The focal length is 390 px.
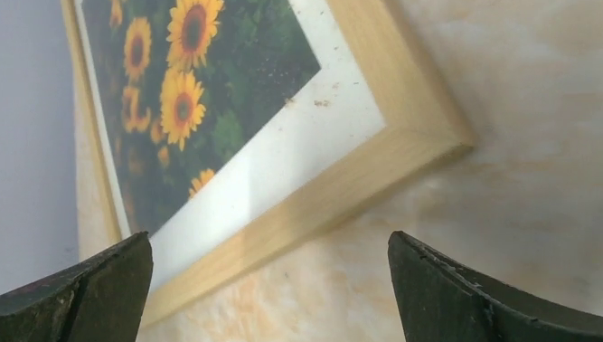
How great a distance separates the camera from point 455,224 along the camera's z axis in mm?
150

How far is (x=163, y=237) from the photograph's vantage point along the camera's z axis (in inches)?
12.32

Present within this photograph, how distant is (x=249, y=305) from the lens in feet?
0.780

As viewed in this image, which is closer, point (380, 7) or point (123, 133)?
point (380, 7)

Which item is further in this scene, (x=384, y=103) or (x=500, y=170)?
(x=384, y=103)

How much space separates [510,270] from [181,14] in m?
0.263

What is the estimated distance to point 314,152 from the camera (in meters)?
0.198

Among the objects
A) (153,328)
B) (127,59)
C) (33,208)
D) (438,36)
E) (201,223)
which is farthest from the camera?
(33,208)

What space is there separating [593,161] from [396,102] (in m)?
0.069

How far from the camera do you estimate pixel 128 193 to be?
1.196 ft

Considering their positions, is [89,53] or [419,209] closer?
[419,209]

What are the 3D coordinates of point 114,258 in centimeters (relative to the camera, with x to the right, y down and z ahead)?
(-5.4, 2.5, 10.9)

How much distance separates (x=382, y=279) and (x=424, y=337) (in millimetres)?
58

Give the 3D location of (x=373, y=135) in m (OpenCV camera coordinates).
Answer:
(0.031, -0.015, 0.172)

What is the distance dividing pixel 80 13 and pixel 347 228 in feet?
1.499

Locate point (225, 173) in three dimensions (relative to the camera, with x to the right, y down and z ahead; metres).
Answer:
(-0.049, 0.002, 0.251)

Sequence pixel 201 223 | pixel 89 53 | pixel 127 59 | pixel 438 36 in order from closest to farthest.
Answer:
pixel 438 36 → pixel 201 223 → pixel 127 59 → pixel 89 53

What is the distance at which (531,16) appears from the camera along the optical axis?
0.133 metres

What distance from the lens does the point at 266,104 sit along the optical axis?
221mm

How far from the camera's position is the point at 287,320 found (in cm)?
21.4

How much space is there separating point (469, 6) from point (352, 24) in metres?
0.049

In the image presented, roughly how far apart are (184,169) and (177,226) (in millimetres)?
46

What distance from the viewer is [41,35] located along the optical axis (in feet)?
1.697
